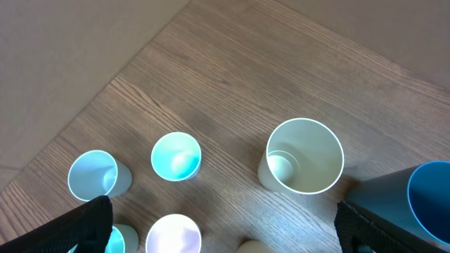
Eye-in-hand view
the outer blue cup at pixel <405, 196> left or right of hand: right
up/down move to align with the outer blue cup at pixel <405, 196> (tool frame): 4in down
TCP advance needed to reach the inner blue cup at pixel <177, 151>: 11in
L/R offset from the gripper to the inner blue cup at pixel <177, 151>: 3in left
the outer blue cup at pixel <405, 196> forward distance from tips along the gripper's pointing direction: 5in
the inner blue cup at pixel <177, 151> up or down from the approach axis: down
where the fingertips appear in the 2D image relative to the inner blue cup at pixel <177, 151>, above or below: below
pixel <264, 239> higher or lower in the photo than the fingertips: lower
